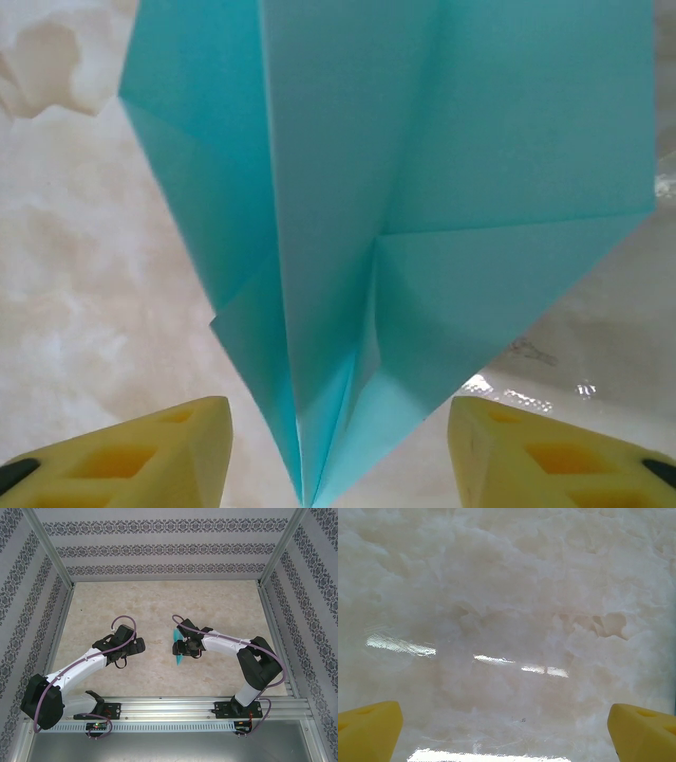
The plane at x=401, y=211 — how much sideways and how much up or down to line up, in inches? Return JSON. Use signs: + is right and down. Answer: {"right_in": 0.5, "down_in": -1.6}
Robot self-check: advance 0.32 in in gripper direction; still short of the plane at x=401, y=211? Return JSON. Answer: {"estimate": true}
